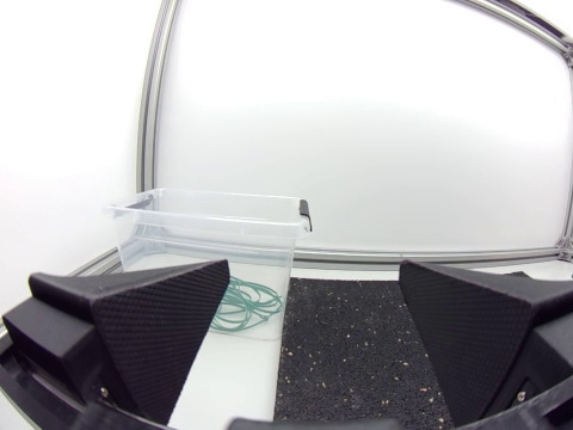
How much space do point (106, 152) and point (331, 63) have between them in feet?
1.749

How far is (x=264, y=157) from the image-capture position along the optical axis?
2.008 ft

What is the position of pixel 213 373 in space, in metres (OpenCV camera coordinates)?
(-0.090, 0.187, 0.273)

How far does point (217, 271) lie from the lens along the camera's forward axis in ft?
0.321

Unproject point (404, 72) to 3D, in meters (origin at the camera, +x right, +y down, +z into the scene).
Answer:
(0.278, -0.342, 0.540)

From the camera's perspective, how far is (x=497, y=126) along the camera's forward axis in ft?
1.790

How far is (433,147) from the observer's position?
1.894 ft

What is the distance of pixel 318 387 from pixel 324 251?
0.388 m

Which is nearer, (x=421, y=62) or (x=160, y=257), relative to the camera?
(x=160, y=257)

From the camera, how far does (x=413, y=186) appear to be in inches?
23.77

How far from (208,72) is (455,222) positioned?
741 mm

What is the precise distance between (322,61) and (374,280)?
1.638 feet

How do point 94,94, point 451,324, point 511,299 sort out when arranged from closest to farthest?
point 511,299
point 451,324
point 94,94

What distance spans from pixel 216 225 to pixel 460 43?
73.6 centimetres

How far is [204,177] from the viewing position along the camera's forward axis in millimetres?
631

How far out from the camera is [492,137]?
55.5cm

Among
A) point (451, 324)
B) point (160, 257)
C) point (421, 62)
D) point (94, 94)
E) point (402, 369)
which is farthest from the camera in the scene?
point (421, 62)

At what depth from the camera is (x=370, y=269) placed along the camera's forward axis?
60.1cm

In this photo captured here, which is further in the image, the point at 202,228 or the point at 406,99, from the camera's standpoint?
the point at 406,99

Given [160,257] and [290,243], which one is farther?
[160,257]

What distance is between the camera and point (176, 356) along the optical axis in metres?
0.069

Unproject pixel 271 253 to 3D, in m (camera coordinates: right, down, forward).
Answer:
(-0.017, 0.044, 0.304)

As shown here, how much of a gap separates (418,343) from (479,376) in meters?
0.326
